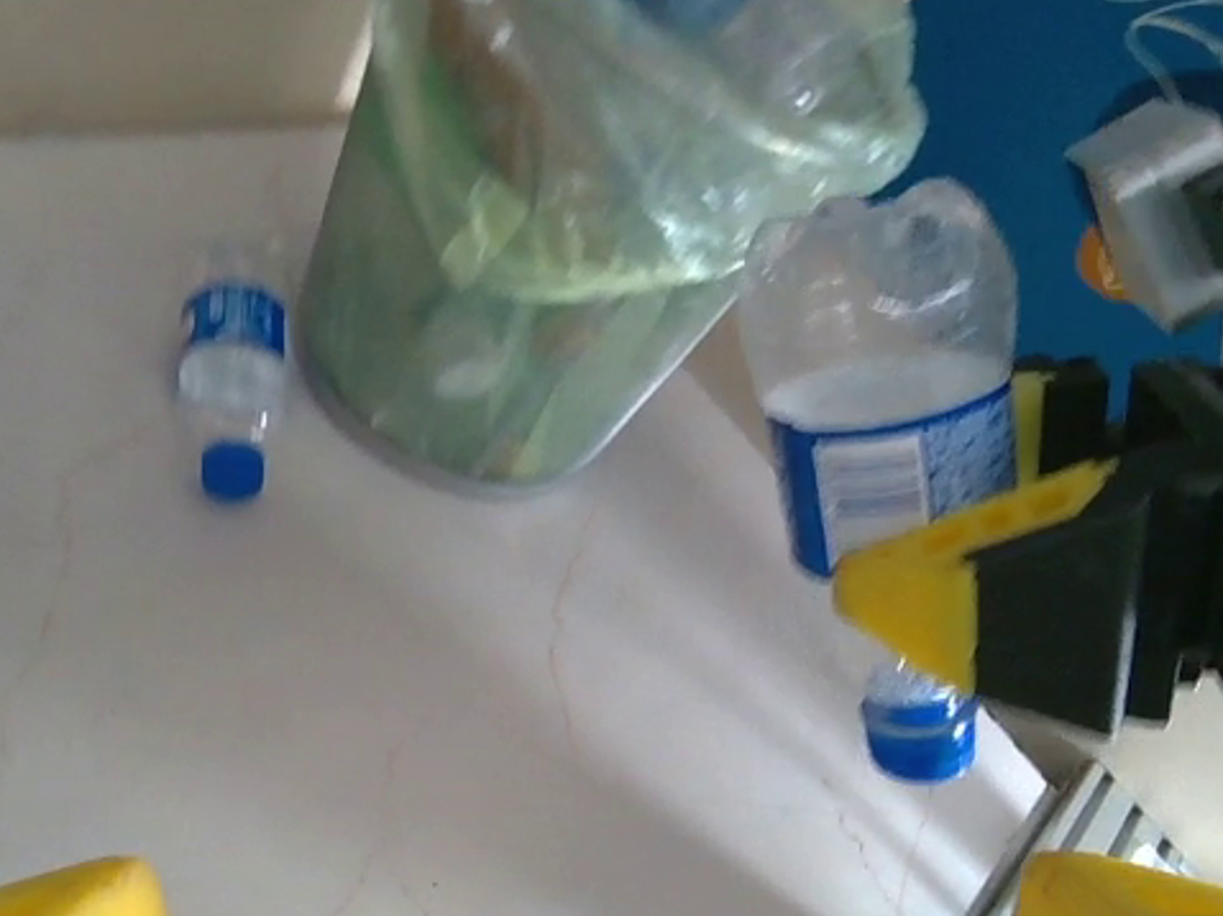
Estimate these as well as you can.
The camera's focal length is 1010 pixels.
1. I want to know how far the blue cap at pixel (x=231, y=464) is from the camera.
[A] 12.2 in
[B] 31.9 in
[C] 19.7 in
C
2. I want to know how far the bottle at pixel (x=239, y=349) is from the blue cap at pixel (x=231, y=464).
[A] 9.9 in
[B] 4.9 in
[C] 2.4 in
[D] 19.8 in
C
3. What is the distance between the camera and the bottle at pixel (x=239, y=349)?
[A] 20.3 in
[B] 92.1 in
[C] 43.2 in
A
